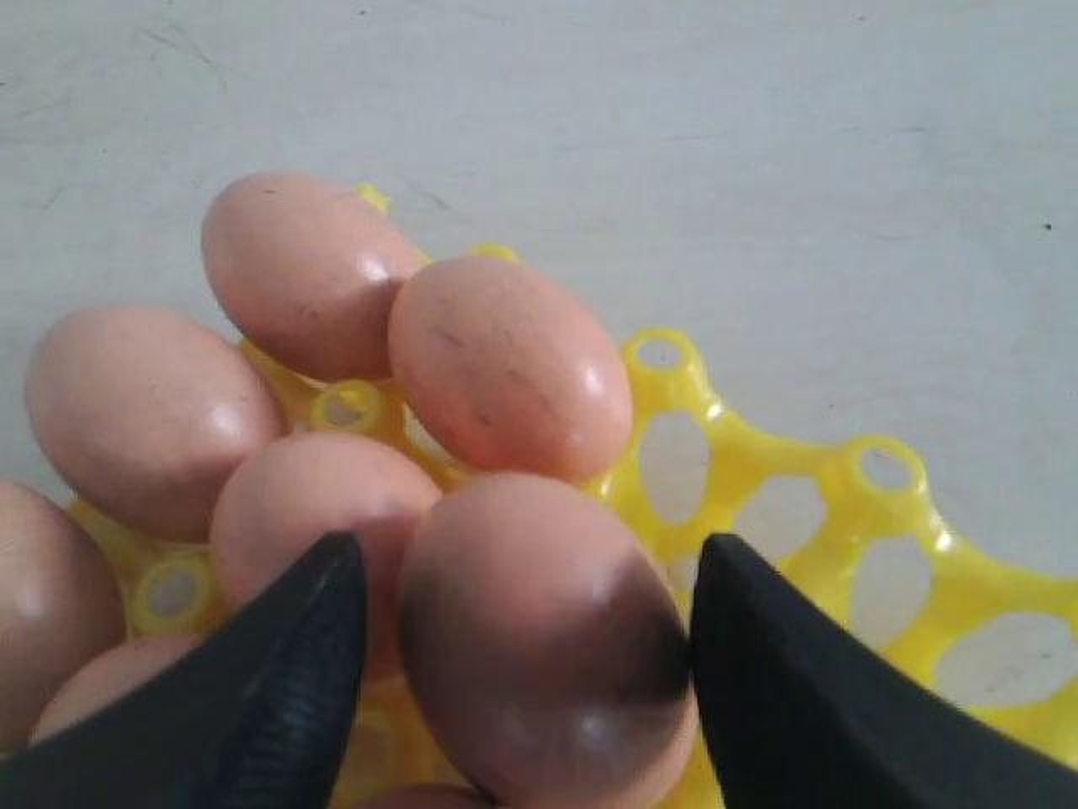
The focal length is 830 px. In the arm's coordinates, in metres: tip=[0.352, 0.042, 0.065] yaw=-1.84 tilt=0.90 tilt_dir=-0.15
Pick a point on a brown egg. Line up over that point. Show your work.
Brown egg: pixel (539, 648)
Spot straight below the gripper: (531, 588)
Offset right in the picture: about 0.002 m
Offset up in the picture: about -0.010 m
Picture right, in the arm's axes = (cos(yaw), sin(yaw)) = (cos(-1.84), sin(-1.84)) = (-0.266, -0.964)
Picture up, in the arm's axes = (-sin(yaw), cos(yaw)) = (0.964, -0.266)
Move = offset right * picture right + offset up * picture up = 0.002 * (-0.266, -0.964) + (-0.010) * (0.964, -0.266) = (-0.010, 0.001) m
Target = tip + move = (0.352, 0.042) + (-0.010, 0.001) = (0.342, 0.043) m
Distance to move = sqrt((-0.010)^2 + 0.001^2) = 0.010 m
Lined up before the move (within 0.02 m)? 0.010 < 0.02, so yes
